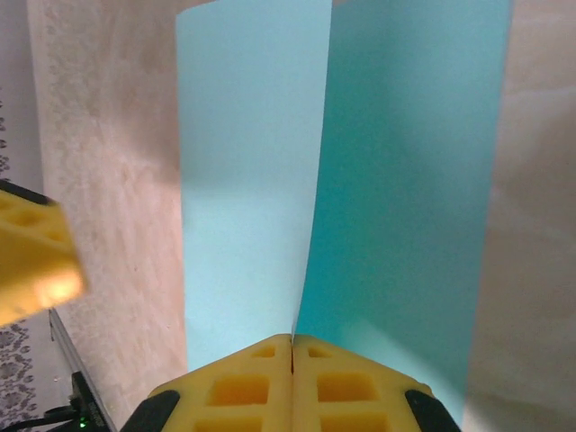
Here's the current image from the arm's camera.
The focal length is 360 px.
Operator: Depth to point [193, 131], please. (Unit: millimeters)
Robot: Its depth is about 169 millimeters.
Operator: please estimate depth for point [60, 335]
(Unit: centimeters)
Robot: Approximately 56.0 centimeters.
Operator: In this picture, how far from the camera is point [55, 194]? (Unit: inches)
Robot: Estimated at 18.4 inches.
